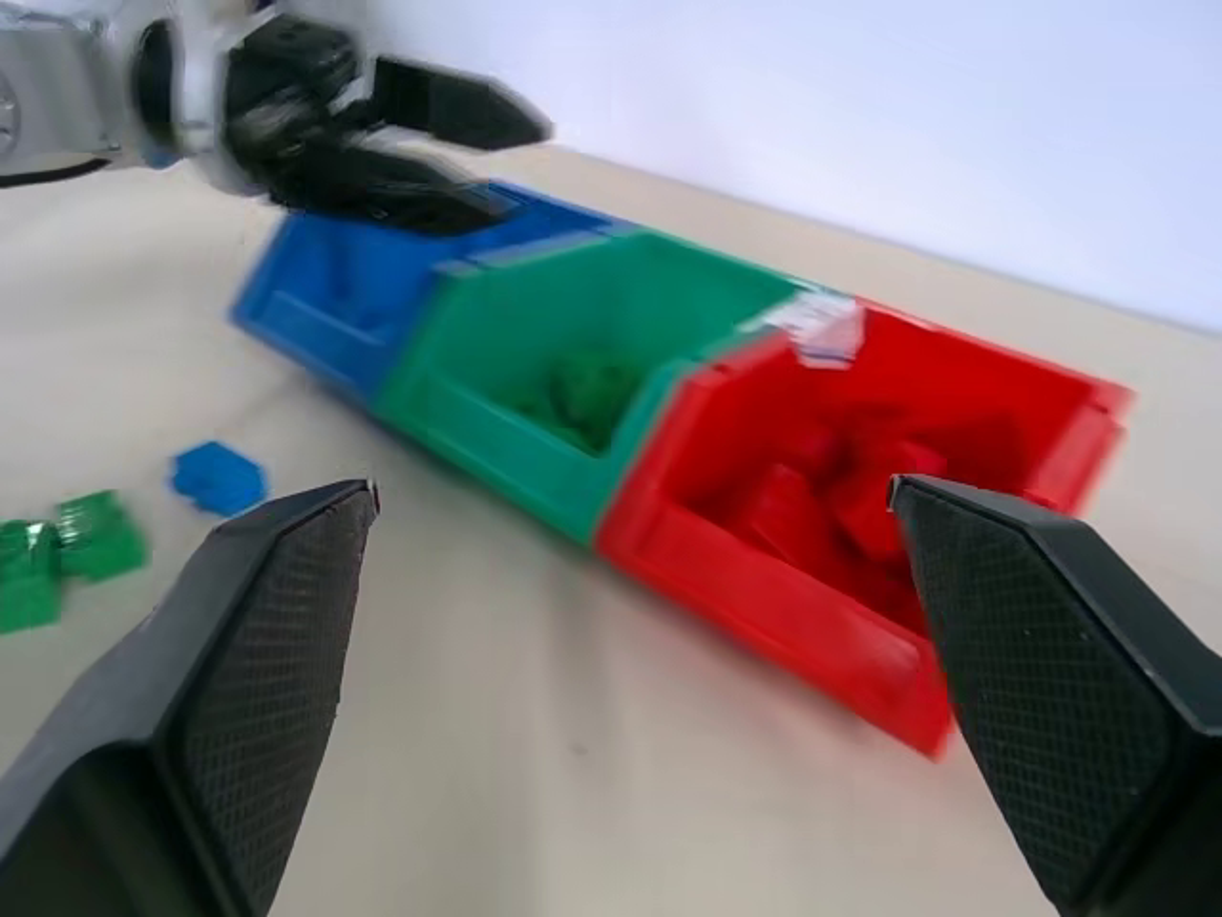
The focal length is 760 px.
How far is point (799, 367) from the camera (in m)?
0.30
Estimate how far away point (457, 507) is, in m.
0.30
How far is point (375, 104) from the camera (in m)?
0.31
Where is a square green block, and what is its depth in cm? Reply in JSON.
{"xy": [100, 535], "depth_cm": 25.2}
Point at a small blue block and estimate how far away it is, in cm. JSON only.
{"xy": [218, 478], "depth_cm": 28.4}
